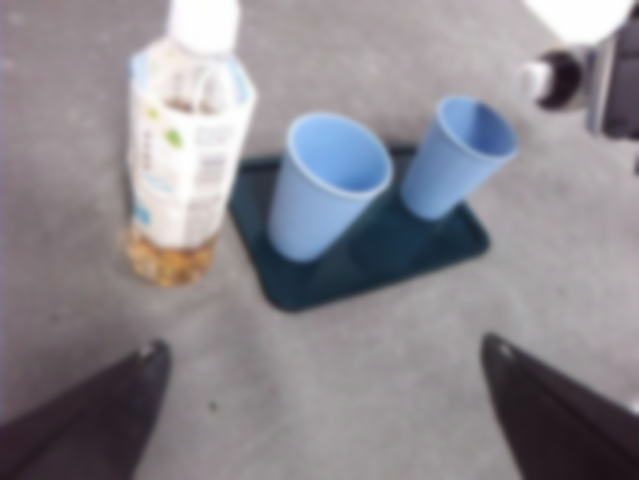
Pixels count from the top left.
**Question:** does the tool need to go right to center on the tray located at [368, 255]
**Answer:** yes

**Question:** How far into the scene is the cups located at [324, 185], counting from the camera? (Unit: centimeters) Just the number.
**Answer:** 30.9

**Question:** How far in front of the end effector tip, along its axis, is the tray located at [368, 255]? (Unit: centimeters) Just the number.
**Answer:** 29.8

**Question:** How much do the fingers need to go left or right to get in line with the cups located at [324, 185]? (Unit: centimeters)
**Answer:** left: 0.2

